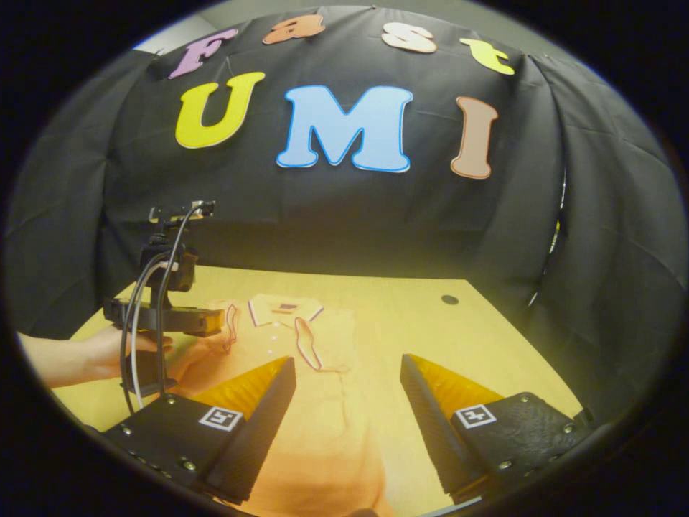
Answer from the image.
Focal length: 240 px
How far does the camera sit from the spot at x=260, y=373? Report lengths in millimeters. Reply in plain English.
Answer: The spot at x=260, y=373 has a depth from the camera of 114 mm.
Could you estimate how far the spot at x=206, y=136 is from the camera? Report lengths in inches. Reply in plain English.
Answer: The spot at x=206, y=136 sits 19.8 in from the camera.
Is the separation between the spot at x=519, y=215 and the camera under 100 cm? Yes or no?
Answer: Yes.
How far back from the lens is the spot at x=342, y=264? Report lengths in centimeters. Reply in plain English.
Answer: From the lens, the spot at x=342, y=264 is about 69.4 cm away.
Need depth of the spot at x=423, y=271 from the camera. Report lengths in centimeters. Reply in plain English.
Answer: The camera is separated from the spot at x=423, y=271 by 71.3 cm.
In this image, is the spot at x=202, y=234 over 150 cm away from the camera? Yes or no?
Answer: No.
